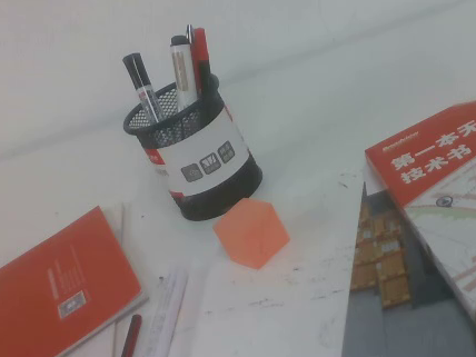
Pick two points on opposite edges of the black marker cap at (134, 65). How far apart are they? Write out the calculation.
Actual span ≈ 2.9 cm
Opposite edges: (129, 54), (144, 86)
Span in the image = √((144 − 129)² + (86 − 54)²) = 35 px
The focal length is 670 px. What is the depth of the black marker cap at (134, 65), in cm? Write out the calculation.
Depth = focal length × actual span / span in the image = 670 × 2.9 / 35 = 55.5 cm
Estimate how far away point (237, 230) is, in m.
0.471
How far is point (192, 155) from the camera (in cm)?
54.2
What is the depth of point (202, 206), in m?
0.566
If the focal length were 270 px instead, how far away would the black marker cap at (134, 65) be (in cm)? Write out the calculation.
Depth = focal length × actual span / span in the image = 270 × 2.9 / 35 = 22.4 cm
